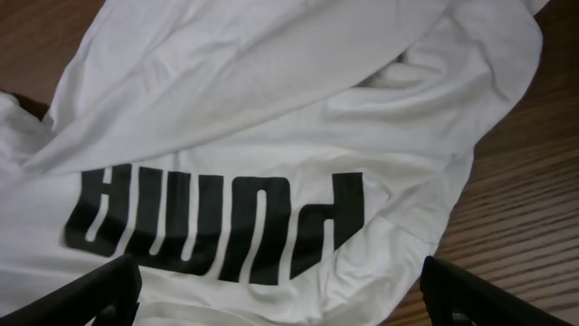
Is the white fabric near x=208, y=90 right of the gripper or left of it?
left
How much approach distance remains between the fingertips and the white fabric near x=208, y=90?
17 cm
